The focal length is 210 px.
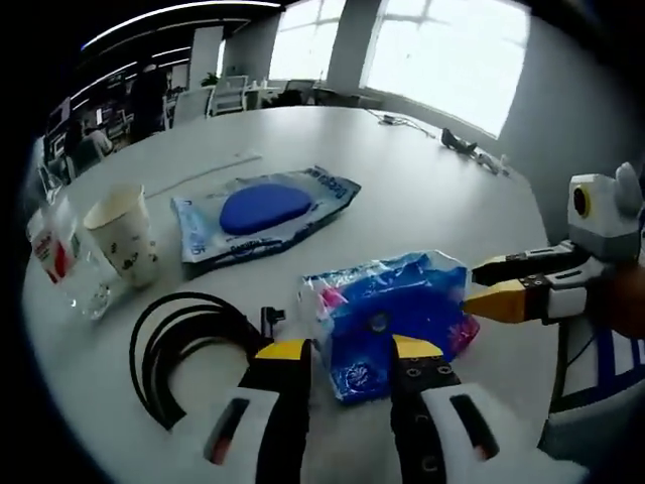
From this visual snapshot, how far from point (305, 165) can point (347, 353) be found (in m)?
0.311

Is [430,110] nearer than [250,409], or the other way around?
[250,409]

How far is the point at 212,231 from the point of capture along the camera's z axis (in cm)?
18.8

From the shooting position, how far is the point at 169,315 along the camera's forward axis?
11.7 centimetres

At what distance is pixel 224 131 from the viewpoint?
1.544 feet

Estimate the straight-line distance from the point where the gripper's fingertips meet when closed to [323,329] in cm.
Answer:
1.1

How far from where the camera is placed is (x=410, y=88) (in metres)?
1.771

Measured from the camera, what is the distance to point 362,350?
0.135 metres

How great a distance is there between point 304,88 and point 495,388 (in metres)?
2.963

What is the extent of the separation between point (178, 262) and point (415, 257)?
235mm

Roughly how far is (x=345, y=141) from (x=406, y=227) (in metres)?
0.347

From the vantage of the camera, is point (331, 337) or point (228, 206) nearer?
point (331, 337)

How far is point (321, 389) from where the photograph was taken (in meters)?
0.118

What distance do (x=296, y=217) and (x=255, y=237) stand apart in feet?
0.179

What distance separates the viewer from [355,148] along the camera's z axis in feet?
1.528

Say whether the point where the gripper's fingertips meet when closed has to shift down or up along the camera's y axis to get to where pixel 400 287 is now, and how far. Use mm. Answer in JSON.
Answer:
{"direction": "up", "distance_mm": 21}

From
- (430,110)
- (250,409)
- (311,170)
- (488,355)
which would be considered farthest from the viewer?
(430,110)

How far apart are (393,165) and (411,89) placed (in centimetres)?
215.6

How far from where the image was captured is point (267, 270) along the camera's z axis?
0.180 metres

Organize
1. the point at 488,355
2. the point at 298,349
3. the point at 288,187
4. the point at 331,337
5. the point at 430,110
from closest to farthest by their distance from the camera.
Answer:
the point at 298,349
the point at 331,337
the point at 488,355
the point at 288,187
the point at 430,110

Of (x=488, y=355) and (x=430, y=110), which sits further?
(x=430, y=110)

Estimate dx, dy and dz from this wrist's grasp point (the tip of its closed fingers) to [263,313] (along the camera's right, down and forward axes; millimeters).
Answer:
(-53, -6, 12)

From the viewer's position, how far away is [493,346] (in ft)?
0.507

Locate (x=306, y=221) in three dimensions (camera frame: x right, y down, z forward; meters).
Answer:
(-0.039, -0.029, 0.225)

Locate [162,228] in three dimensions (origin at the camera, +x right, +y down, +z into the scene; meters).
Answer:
(-0.218, -0.024, 0.188)

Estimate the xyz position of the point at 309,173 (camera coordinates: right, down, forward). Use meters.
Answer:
(-0.049, -0.108, 0.295)

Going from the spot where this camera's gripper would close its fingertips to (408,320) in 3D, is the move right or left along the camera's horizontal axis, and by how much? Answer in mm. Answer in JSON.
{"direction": "right", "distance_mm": 52}
